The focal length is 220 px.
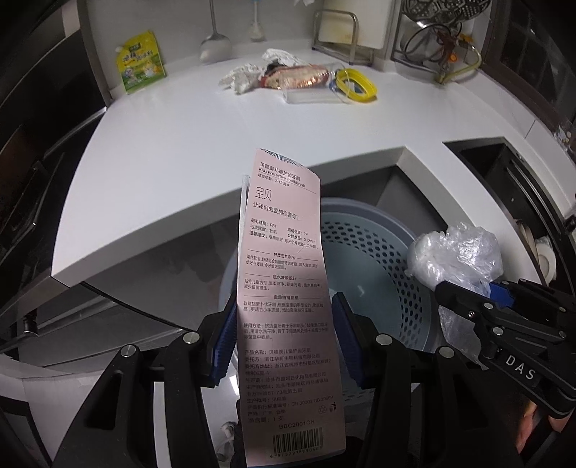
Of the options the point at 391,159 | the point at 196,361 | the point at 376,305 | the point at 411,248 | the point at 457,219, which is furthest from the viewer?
the point at 376,305

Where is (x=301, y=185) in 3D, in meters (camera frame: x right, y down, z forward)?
(0.009, -0.037, 0.142)

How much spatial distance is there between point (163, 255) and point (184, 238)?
0.136 ft

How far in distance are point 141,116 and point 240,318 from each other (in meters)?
0.424

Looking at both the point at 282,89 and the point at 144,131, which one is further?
the point at 282,89

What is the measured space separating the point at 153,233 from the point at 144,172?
0.288 ft

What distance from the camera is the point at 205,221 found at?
21.2cm

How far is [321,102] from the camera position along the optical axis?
294 mm

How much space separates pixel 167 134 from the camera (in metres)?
0.253

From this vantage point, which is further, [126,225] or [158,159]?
[158,159]

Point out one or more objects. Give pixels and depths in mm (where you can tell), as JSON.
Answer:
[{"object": "white counter", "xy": [179, 151], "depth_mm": 230}, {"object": "grey perforated trash basket", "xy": [389, 259], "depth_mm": 303}, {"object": "long pink toothbrush package card", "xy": [284, 284], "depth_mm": 117}, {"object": "stove", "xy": [21, 172]}, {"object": "bag", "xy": [457, 255], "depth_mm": 127}]

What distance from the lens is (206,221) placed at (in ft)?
0.701

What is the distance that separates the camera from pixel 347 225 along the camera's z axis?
0.988ft

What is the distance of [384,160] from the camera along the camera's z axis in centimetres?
25.5

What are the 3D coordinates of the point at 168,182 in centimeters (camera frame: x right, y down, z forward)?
(-12.7, -6.2, 20.4)

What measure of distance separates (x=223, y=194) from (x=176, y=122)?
19.1cm

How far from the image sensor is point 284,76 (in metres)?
0.303

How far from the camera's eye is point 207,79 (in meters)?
0.373
